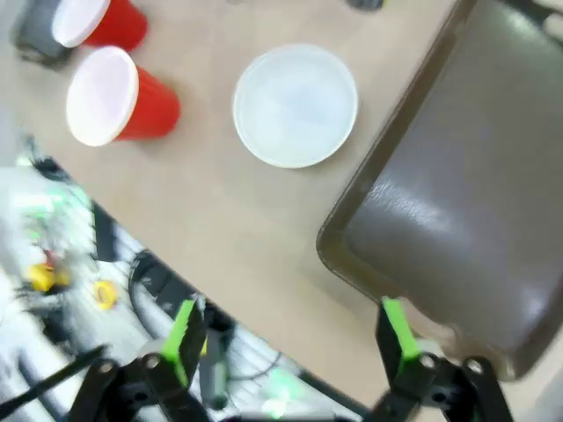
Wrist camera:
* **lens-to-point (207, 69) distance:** 0.34 m
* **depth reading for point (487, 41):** 0.25 m
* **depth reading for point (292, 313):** 0.34 m
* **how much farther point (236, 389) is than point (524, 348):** 0.28 m
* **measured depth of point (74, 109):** 0.28 m
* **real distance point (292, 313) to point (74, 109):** 0.33 m
